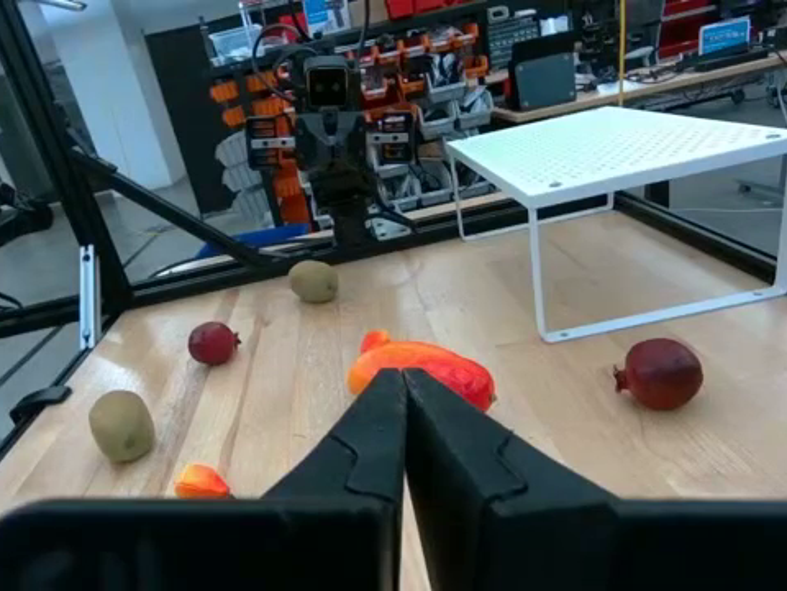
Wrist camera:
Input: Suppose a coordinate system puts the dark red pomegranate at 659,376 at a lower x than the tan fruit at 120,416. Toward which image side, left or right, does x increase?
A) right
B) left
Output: B) left
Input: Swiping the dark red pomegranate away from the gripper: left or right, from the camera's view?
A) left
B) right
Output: B) right
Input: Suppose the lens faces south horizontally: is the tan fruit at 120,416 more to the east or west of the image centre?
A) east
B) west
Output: A) east
